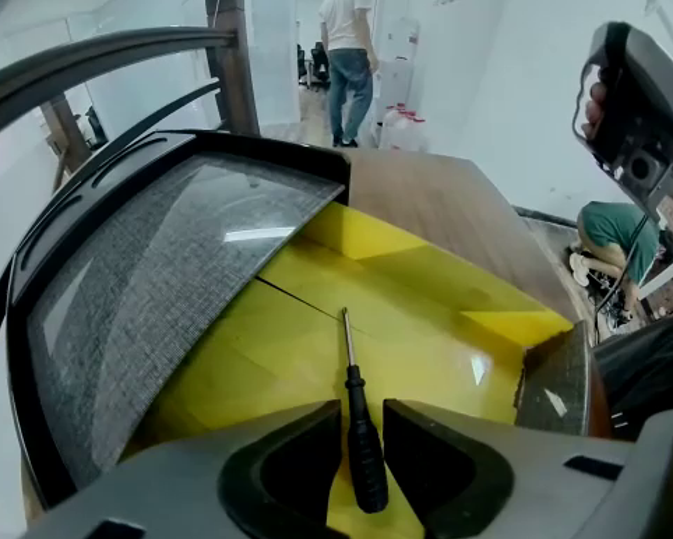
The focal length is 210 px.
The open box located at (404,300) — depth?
14.1 cm.

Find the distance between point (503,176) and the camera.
The camera is 127.0 cm from point (503,176).

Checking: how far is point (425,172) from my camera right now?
It's roughly 27.8 cm from the lens.

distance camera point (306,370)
The camera is 11.3 cm from point (306,370).

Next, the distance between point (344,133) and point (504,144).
About 146.3 cm apart.

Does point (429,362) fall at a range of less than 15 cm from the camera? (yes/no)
yes

